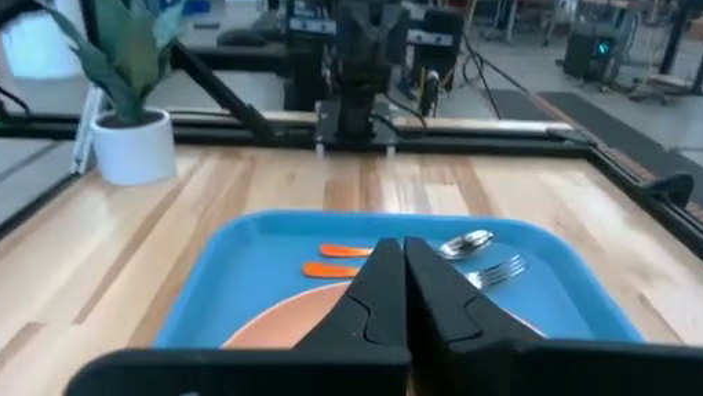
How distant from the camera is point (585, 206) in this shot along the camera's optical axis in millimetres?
544

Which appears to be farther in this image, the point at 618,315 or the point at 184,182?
the point at 184,182

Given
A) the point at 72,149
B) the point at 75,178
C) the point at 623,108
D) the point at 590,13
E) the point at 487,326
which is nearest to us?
the point at 487,326

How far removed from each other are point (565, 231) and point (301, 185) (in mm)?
309

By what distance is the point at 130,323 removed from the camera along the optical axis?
0.344 m

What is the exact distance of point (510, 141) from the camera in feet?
2.256

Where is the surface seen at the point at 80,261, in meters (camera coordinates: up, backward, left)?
(-0.058, -0.407, 0.248)

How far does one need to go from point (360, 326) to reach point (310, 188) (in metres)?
0.494

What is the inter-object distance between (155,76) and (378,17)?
268mm

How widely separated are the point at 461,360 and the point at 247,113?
623mm

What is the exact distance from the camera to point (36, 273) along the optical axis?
38.8cm

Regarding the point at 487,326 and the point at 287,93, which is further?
the point at 287,93

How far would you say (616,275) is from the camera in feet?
1.400

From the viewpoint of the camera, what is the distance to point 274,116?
768 millimetres

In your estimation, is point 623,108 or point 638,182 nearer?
point 638,182

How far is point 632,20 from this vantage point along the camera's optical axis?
14.009 feet

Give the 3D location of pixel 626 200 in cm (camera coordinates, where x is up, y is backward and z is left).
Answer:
(-0.3, -56.3, -34.5)

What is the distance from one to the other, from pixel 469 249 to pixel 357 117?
0.284 metres

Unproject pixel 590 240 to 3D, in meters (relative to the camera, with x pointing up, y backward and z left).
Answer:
(-0.045, -0.476, -0.253)

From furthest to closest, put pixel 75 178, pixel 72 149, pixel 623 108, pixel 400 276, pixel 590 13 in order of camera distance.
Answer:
pixel 590 13 → pixel 623 108 → pixel 72 149 → pixel 75 178 → pixel 400 276

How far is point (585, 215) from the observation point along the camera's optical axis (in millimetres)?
523

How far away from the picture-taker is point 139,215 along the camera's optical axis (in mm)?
481

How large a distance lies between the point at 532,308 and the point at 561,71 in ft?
17.031
